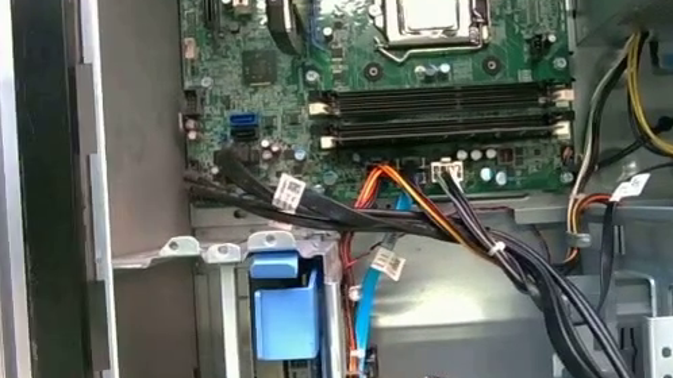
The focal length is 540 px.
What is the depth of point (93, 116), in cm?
18.5
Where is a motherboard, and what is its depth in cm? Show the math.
Location: (375, 16)
Edge pixels: (183, 37), (566, 37)
Size in the image = 566 - 183 = 383 px
True size ≈ 24.4 cm
Distance from the camera = focal length * true size / size in the image = 540 * 24.4 / 383 = 34.4 cm
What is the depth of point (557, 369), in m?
0.295
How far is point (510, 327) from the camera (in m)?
0.356
